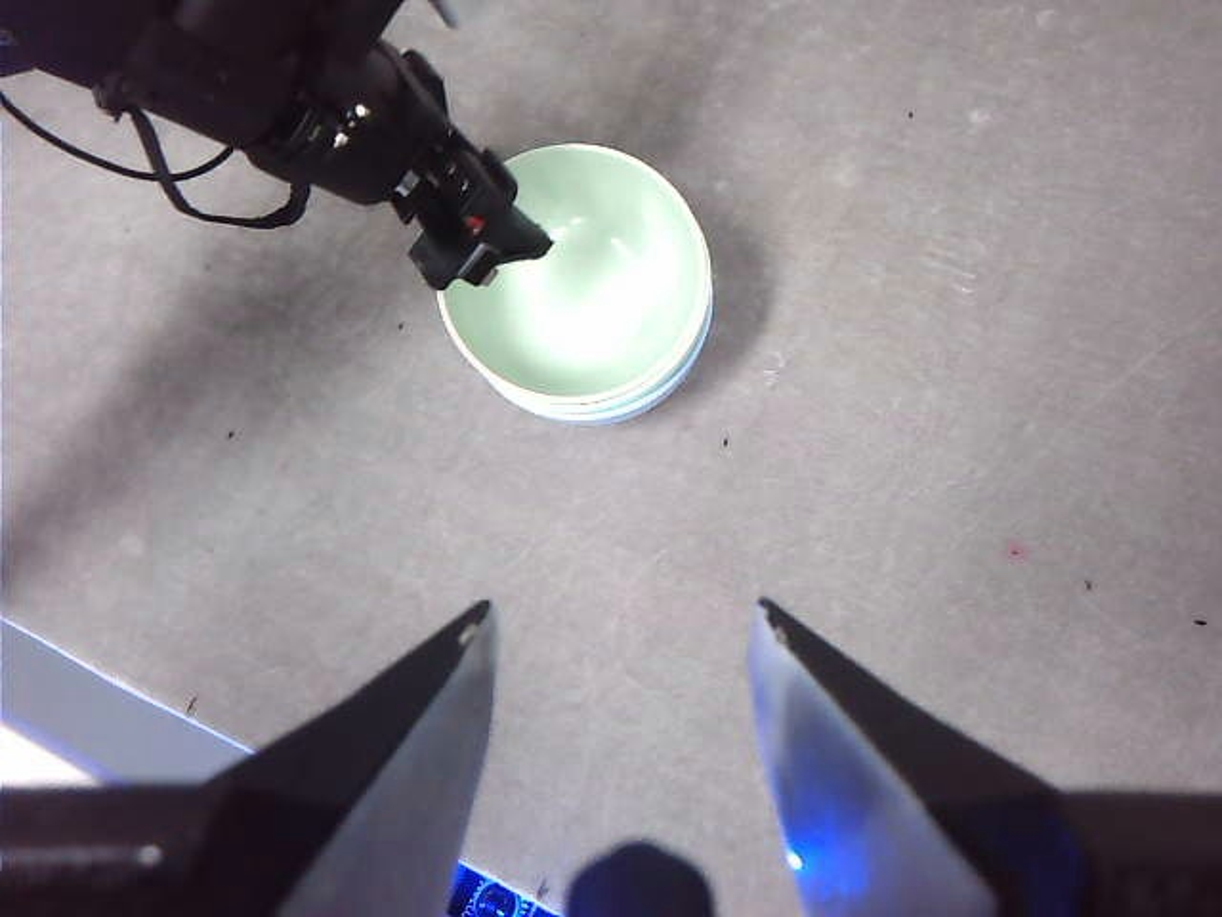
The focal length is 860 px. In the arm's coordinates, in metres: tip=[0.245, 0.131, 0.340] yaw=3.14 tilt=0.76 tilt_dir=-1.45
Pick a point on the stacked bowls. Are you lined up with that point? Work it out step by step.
Stacked bowls: at (581, 287)
Spot straight below the gripper: (689, 746)
Error right in the picture: about -0.057 m
Error up in the picture: about 0.253 m
Picture right, in the arm's axes = (cos(yaw), sin(yaw)) = (cos(3.14), sin(3.14)) = (-1.000, 0.002)
Picture up, in the arm's axes = (-sin(yaw), cos(yaw)) = (-0.002, -1.000)
Move = error right * picture right + error up * picture up = -0.057 * (-1.000, 0.002) + 0.253 * (-0.002, -1.000) = (0.056, -0.253) m
Goal = tip + move = (0.245, 0.131) + (0.056, -0.253) = (0.301, -0.122) m
Distance to move = sqrt(0.056^2 + (-0.253)^2) = 0.259 m
Lined up (within 0.02 m)? 0.259 >= 0.02, so no
